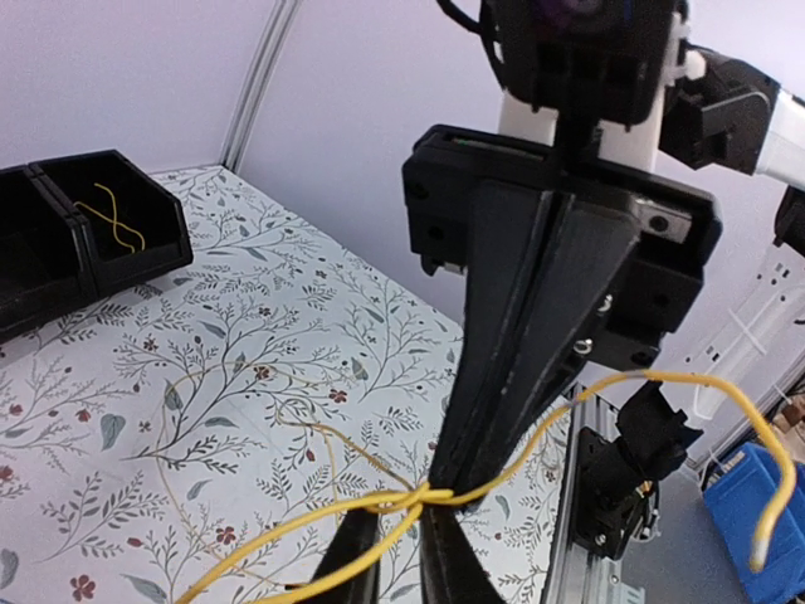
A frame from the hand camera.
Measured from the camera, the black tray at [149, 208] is 41 cm away.
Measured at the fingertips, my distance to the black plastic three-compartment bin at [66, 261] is 37 cm.
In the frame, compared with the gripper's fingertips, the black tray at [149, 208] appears higher.
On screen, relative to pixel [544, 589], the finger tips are higher.
